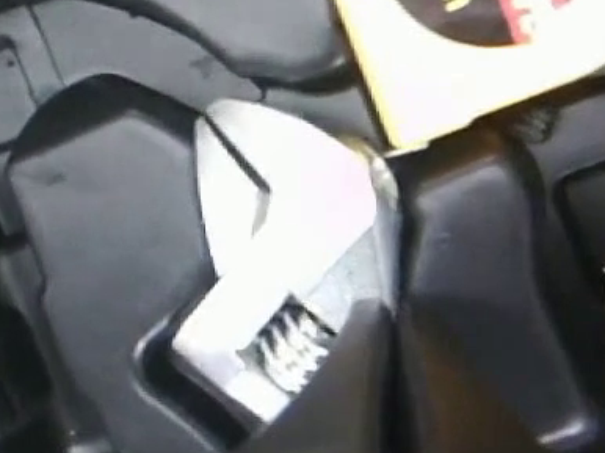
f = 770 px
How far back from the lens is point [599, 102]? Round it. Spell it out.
twelve centimetres
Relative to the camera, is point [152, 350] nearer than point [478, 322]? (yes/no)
no
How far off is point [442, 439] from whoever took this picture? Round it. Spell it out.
eight centimetres
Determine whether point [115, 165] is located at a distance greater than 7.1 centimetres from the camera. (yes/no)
yes
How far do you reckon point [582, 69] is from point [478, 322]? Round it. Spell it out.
four centimetres
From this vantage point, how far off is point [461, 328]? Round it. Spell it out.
thirteen centimetres
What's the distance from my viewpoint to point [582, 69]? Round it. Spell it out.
eleven centimetres
